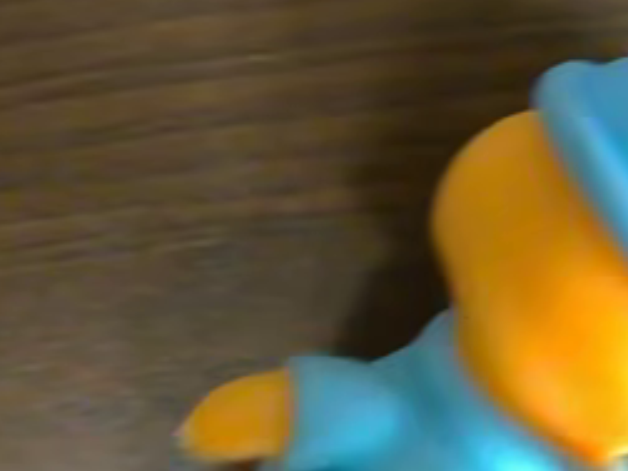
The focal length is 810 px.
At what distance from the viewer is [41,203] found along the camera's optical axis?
0.506ft

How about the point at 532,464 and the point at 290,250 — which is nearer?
the point at 532,464

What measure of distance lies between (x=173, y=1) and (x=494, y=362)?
0.091 metres

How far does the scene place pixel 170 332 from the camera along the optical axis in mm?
152

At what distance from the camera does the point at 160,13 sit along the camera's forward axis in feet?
0.481

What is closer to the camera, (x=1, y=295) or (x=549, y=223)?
(x=549, y=223)

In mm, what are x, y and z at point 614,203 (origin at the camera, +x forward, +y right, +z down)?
(78, 30, -3)

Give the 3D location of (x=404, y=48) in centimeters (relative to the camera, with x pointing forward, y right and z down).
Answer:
(13.8, 1.6, -3.2)

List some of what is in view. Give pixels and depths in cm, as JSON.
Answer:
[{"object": "duck", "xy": [609, 370], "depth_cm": 8.1}]

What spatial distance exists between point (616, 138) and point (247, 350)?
0.086 m

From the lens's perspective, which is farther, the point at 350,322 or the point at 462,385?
the point at 350,322

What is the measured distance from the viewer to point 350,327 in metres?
0.145

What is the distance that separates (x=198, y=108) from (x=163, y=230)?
0.075 feet

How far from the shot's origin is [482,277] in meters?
0.091

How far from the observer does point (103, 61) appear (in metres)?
0.149

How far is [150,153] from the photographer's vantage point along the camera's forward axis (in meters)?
0.149

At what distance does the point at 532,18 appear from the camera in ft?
0.437

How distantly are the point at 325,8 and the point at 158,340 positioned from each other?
2.62 inches
